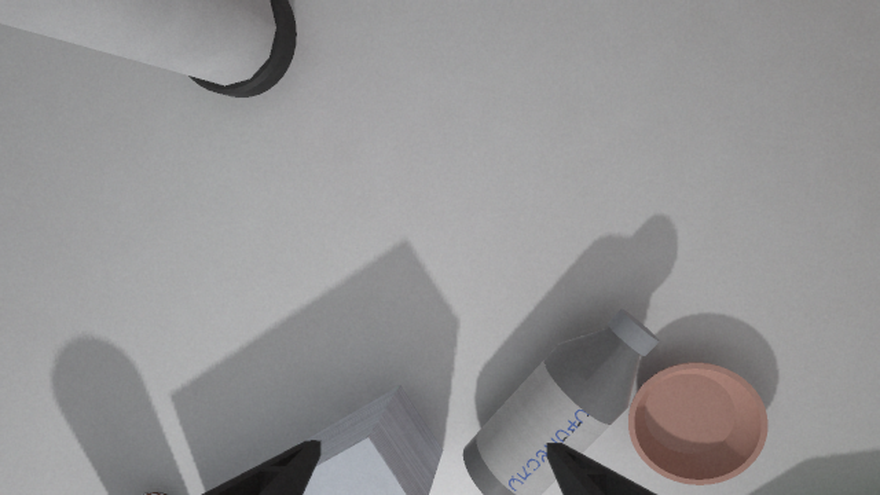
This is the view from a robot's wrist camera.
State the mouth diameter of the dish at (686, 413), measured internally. 7.8 centimeters
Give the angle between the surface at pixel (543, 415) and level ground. 27 deg
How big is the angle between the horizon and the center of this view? 77 deg
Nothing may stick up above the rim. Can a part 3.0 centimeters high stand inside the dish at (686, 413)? nope
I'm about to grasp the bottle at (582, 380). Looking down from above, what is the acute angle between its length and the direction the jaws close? 53 deg
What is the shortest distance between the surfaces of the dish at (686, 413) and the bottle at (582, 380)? 0.7 centimeters
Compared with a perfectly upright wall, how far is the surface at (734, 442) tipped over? 40 deg
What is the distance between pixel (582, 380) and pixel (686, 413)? 10.0 centimeters
